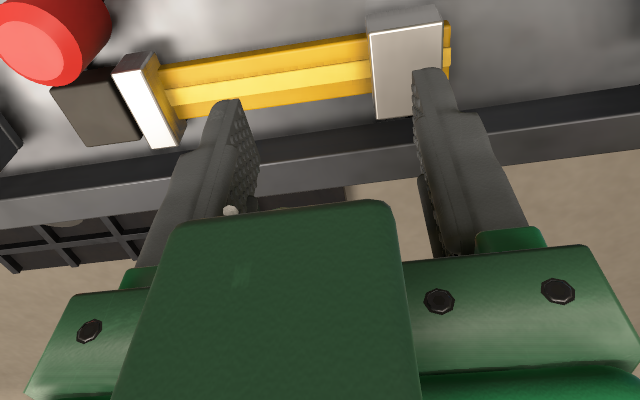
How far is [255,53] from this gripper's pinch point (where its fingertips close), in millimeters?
122

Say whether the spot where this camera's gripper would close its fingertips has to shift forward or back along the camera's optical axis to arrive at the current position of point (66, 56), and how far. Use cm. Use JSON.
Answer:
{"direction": "forward", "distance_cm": 6.0}

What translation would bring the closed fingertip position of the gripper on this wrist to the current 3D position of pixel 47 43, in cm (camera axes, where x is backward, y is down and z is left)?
(-5.4, -4.7, 13.7)

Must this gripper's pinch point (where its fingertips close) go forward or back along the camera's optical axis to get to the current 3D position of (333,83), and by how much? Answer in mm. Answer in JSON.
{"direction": "forward", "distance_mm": 109}

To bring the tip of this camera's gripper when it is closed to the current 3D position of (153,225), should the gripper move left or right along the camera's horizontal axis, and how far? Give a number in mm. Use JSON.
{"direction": "left", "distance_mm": 46}

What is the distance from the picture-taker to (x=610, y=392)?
5.4 centimetres

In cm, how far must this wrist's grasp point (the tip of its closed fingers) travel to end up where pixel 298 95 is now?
12.2

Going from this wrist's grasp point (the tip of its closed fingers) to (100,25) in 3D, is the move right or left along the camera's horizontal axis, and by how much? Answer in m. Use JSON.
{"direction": "left", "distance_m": 0.125}

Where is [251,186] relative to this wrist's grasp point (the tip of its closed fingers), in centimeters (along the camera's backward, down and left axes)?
(0.6, 2.5, 2.7)

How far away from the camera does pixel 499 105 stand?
0.282 metres

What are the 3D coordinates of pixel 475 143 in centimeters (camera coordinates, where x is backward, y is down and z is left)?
(-10.8, -1.4, -3.9)

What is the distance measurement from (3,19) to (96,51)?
44 millimetres

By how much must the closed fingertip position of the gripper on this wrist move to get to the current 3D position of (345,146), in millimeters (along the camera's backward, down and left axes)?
(-125, -5, -13)

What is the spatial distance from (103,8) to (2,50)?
0.057 meters

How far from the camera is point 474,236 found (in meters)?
0.088

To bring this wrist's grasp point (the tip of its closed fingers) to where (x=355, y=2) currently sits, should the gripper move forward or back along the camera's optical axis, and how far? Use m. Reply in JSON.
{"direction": "forward", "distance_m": 0.085}

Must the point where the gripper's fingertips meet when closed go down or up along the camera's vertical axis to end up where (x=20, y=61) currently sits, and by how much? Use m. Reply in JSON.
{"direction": "up", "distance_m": 0.040}

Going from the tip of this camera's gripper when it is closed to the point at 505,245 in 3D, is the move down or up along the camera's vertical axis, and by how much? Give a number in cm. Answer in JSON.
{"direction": "down", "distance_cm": 3.9}

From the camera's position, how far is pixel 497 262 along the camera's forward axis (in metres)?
0.071

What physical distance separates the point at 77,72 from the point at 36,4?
3.4 centimetres
